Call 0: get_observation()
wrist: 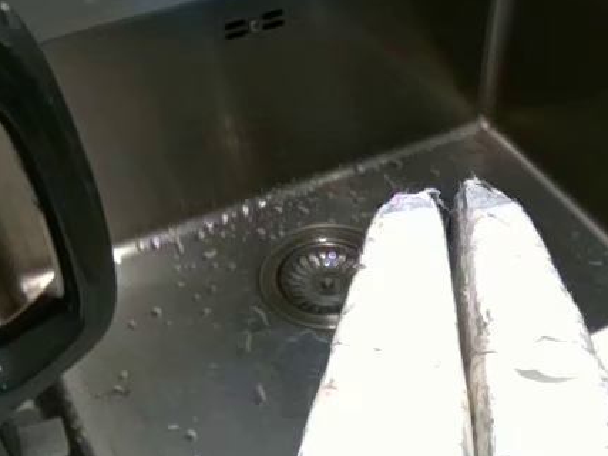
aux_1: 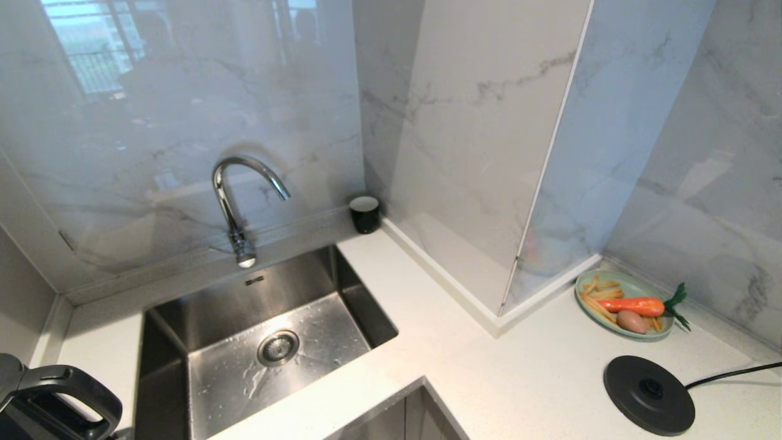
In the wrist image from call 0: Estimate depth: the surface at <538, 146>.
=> Around 78.7 cm
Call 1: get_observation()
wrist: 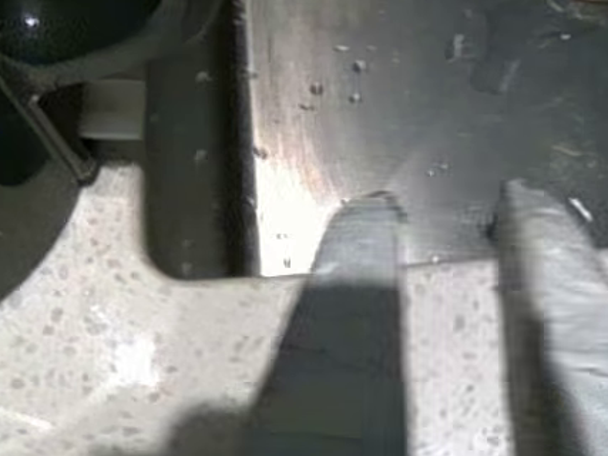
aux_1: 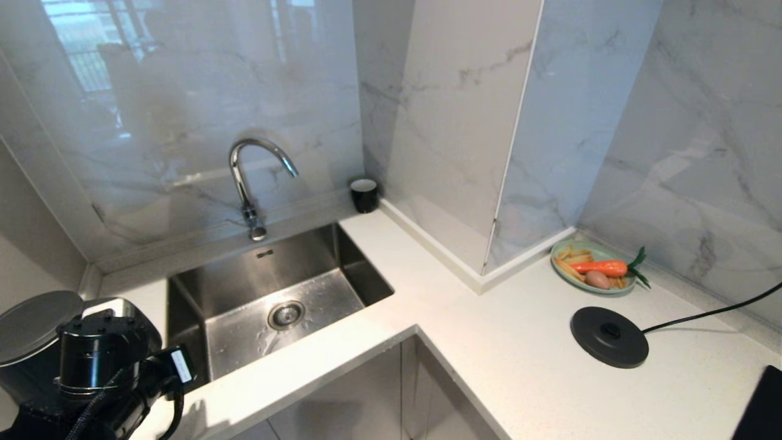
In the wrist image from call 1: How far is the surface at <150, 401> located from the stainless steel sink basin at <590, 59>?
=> Around 39.5 cm
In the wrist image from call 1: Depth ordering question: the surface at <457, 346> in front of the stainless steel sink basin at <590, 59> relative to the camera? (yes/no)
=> Yes
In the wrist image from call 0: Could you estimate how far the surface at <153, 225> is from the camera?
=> Around 73.0 cm
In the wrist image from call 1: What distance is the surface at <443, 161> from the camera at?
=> Around 54.6 cm
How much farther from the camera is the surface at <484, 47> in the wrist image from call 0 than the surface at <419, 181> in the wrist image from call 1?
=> 24.0 cm
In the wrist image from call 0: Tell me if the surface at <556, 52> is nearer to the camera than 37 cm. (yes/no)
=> No
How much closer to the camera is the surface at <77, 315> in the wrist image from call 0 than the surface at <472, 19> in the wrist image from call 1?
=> 26.3 cm
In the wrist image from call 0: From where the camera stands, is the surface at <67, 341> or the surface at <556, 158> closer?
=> The surface at <67, 341>
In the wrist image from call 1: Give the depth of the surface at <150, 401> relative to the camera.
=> Around 27.7 cm
